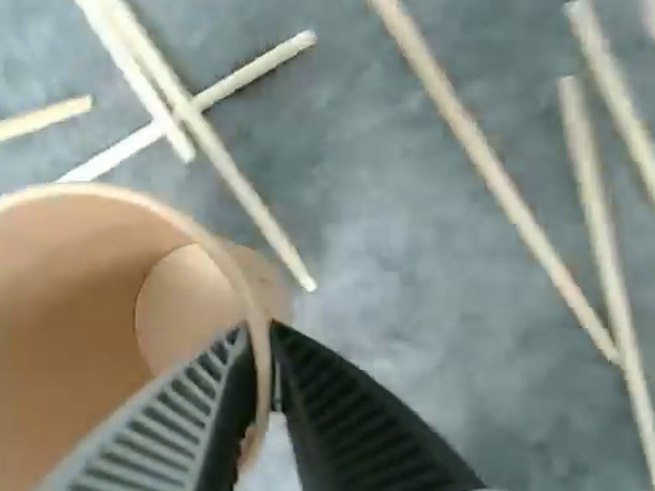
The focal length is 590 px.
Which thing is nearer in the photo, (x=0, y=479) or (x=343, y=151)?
(x=0, y=479)

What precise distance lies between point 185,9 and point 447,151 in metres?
0.114

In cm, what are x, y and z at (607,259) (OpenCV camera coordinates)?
(10.5, 0.5, 22.4)

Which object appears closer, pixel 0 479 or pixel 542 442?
pixel 0 479

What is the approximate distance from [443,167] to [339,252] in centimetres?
5.2

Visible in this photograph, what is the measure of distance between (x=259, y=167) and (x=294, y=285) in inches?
1.95

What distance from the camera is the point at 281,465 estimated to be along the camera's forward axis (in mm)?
253

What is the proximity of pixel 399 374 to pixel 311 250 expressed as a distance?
0.206 ft

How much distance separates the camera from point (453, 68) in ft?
0.746

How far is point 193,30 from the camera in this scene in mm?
231

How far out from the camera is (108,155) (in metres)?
0.238

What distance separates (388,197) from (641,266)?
0.323 feet

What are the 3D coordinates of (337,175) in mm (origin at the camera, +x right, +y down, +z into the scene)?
(4, -28, 232)

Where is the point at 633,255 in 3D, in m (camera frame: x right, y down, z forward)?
(0.115, 0.004, 0.226)

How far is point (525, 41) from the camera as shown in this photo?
225mm

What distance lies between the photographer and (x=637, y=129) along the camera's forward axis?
0.222m

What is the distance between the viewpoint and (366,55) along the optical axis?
226 millimetres

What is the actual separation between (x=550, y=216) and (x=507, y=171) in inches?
0.95

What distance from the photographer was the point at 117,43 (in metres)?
0.230

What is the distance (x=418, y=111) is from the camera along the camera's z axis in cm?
22.6
